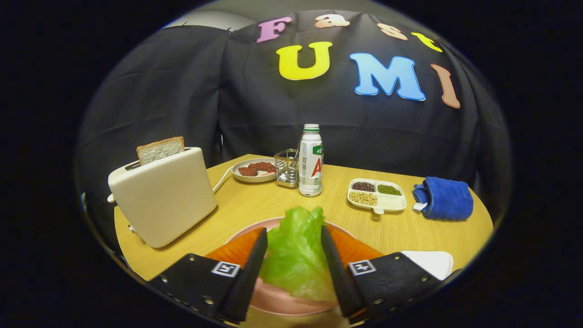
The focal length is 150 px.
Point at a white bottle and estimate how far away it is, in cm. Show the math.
Position in the image: (311, 161)
Opposite edges: (298, 160), (323, 160)
Span in pixels = 323 − 298 = 25 px
Physical span ≈ 5.7 cm
Depth = focal length × physical span / span in pixels = 150 × 5.7 / 25 = 34.2 cm
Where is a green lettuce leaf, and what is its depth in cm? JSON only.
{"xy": [296, 255], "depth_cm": 11.3}
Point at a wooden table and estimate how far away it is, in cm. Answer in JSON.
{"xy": [255, 205], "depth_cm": 32.9}
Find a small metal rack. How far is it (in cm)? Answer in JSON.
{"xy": [287, 167], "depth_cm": 40.1}
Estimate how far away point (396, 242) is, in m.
0.180
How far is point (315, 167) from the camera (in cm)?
33.7
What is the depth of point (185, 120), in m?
0.600
